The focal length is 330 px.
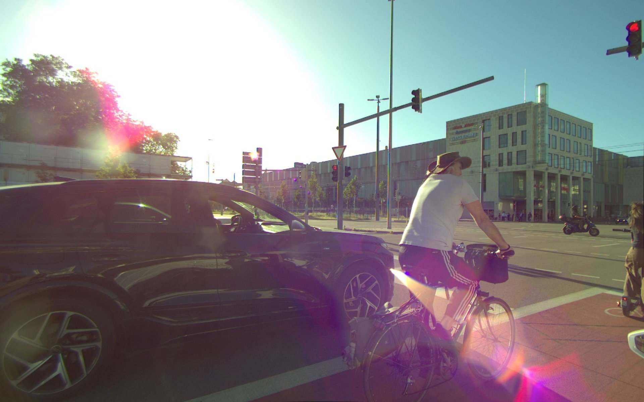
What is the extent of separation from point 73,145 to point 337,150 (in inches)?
1555

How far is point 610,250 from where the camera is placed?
1140 centimetres

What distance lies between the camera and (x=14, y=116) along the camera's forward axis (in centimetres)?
4813

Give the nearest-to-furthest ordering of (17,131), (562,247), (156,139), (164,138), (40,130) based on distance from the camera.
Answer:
(562,247) < (40,130) < (17,131) < (156,139) < (164,138)

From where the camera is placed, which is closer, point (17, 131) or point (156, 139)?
point (17, 131)

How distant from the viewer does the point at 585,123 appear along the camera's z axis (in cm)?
7316

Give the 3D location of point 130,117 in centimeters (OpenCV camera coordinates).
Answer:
(-2985, -1277, 5088)

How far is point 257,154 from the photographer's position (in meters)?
33.3

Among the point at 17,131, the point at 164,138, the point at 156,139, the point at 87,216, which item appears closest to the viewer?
the point at 87,216

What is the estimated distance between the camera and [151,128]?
66.3m

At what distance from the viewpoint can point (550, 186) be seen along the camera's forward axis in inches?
2544

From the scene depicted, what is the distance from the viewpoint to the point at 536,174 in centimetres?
6825

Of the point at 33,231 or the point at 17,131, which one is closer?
the point at 33,231

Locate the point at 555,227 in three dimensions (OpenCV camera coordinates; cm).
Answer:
(1436, 147, 2051)

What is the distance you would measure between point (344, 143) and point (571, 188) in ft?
243

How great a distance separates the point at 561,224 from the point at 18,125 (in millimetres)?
68981

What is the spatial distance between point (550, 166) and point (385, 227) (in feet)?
250

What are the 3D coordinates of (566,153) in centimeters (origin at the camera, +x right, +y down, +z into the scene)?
(4989, -998, 6810)

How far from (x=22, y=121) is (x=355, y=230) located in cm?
6346

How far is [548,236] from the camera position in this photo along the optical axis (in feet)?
53.7

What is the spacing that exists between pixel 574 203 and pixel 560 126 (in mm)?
16814

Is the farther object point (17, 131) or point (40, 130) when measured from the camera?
point (17, 131)

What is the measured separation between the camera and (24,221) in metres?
2.54
